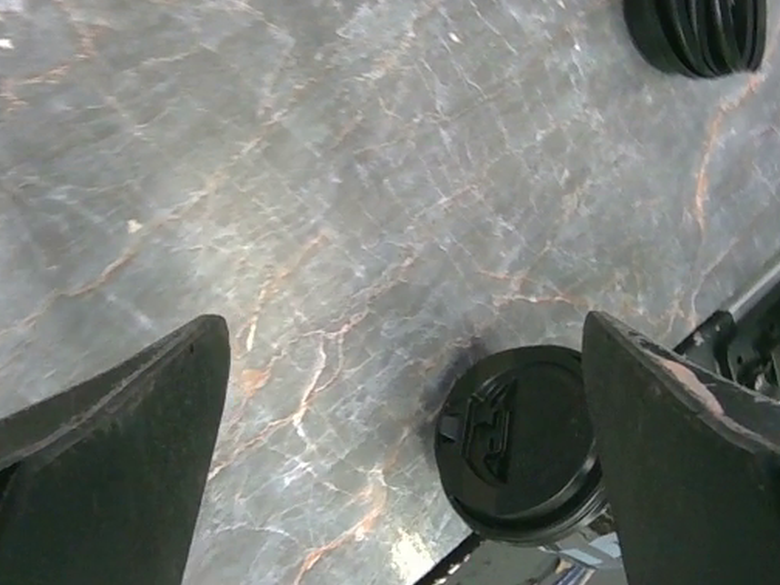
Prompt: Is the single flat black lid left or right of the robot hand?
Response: right

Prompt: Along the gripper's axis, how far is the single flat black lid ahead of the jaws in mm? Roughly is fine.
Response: about 35 millimeters

